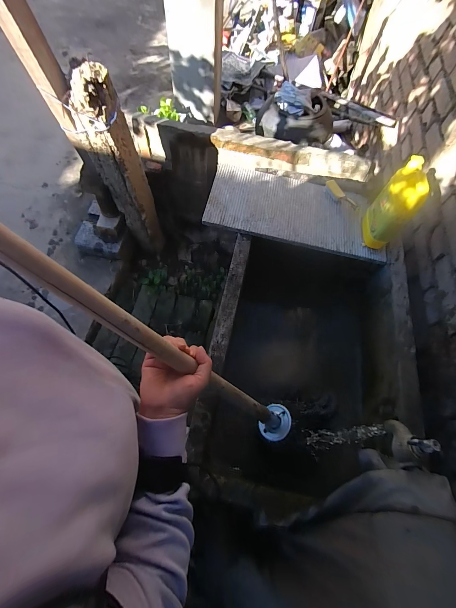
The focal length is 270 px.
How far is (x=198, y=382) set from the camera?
0.38 meters

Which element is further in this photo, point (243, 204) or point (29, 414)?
point (243, 204)

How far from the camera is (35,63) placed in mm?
831

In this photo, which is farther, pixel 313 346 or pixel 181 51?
pixel 181 51

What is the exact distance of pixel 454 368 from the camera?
0.67m

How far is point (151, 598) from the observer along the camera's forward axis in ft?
0.83

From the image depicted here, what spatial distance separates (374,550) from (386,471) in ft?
0.28

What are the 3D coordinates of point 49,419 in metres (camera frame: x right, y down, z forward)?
(-0.145, 0.094, 0.219)

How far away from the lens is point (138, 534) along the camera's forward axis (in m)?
0.29

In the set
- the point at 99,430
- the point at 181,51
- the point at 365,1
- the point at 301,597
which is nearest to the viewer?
the point at 99,430

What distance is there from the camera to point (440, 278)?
78.0cm

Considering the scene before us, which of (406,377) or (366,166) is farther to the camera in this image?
(366,166)

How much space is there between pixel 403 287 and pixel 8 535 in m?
0.90

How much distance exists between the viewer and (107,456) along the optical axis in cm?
23.2

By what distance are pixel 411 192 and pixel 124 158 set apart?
103.8 cm

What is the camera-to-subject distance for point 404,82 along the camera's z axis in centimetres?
121.0

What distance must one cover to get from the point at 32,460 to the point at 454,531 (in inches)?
16.20

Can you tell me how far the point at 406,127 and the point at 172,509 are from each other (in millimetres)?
1529

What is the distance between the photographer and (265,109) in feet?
4.91

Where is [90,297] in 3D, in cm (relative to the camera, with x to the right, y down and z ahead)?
(-14.4, -0.6, 28.2)

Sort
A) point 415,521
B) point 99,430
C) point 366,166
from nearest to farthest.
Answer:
point 99,430
point 415,521
point 366,166

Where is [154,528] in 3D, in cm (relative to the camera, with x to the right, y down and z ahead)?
(-8.0, 24.3, 29.2)

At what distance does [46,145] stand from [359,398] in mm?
2275
